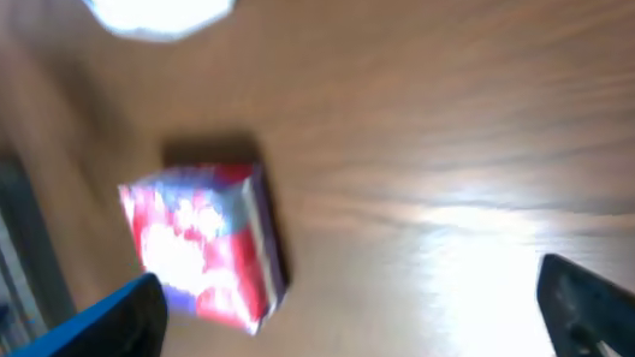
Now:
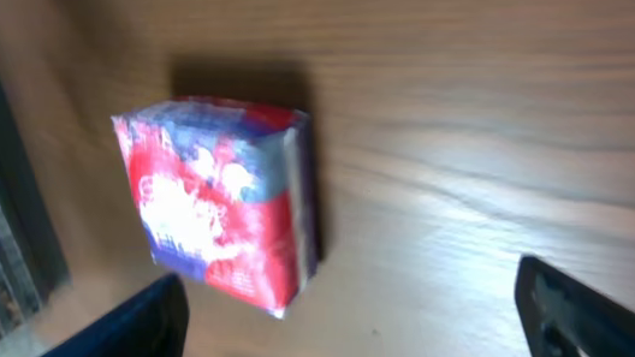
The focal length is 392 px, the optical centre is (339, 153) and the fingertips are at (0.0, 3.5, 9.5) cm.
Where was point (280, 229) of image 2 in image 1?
[247, 256]
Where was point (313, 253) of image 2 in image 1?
[279, 278]
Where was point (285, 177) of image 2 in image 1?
[246, 214]
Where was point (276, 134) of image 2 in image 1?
[236, 183]
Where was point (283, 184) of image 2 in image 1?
[245, 220]
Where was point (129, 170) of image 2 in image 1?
[132, 225]
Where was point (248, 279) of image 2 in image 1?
[226, 299]
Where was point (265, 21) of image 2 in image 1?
[224, 104]
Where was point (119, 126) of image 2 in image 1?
[123, 192]
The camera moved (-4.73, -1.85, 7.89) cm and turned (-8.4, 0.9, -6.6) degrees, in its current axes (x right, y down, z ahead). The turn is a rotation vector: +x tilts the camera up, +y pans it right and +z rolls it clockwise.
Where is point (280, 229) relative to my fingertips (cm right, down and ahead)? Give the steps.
In image 1: (247, 256)
Lens distortion: small
Corrected for the turn = (247, 256) rotated by (8.4, -0.9, 6.6) degrees = (235, 186)
Disparity in x = 235 − 280 = -45 px
Pixels from centre = 235 − 339 = -104 px
Depth = (focal length × move right − pixels from centre × move ahead) / disparity = (392 × (-4.73) − (-104) × 7.89) / (-45) = (-1854.16 − (-820.56)) / (-45) = -1033.6 / (-45) = 23.0 cm
Right of the camera = (x − centre x) × depth / focal length = (280 − 339) × 23.0 / 392 = -3.5 cm
Down from the camera = (y − centre y) × depth / focal length = (229 − 153) × 23.0 / 392 = 4.5 cm
Offset = (right, down, depth) − fingertips = (-3.5, 4.5, 23.0) − (0.0, 3.5, 9.5) = (-3.5, 1.0, 13.5) cm
Between the fingers? no
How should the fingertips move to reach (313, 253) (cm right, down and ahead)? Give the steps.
In image 1: (279, 278)
Lens distortion: small
Corrected for the turn = (279, 278) rotated by (8.4, -0.9, 6.6) degrees = (264, 210)
Disparity in x = 264 − 313 = -49 px
Pixels from centre = 264 − 339 = -75 px
Depth = (focal length × move right − pixels from centre × move ahead) / disparity = (392 × (-4.73) − (-75) × 7.89) / (-49) = (-1854.16 − (-591.75)) / (-49) = -1262.41 / (-49) = 25.8 cm
Right of the camera = (x − centre x) × depth / focal length = (313 − 339) × 25.8 / 392 = -1.7 cm
Down from the camera = (y − centre y) × depth / focal length = (253 − 153) × 25.8 / 392 = 6.6 cm
Offset = (right, down, depth) − fingertips = (-1.7, 6.6, 25.8) − (0.0, 3.5, 9.5) = (-1.7, 3.1, 16.3) cm
Between the fingers? no
